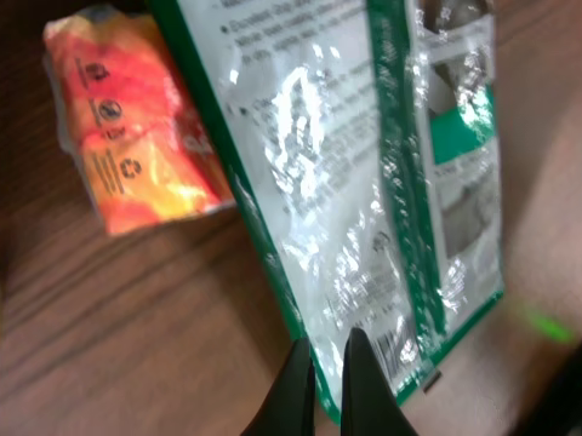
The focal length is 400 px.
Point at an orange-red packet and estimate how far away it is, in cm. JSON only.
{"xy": [131, 132], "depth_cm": 9.5}
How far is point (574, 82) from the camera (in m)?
0.236
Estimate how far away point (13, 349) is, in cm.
11.9
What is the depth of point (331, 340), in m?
0.160
